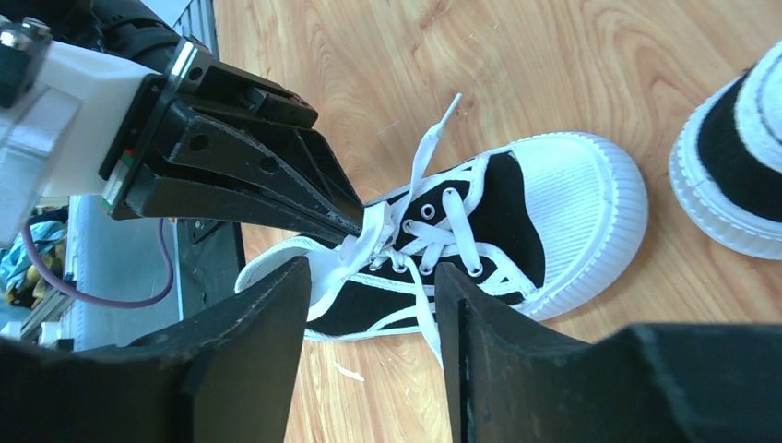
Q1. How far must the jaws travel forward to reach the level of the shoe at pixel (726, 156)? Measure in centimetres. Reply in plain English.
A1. Measured along the approach axis, the fingertips are short of the shoe at pixel (726, 156) by 2.2 cm.

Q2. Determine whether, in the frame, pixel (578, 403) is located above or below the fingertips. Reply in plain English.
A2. Pixel (578, 403) appears below the fingertips in the frame.

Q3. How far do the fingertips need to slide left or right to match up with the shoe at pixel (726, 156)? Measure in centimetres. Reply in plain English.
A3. Laterally, the shoe at pixel (726, 156) lies away from the gripper tips by 12.3 cm right.

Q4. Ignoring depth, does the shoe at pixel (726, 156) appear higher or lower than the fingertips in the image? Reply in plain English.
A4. The shoe at pixel (726, 156) is higher in the image.

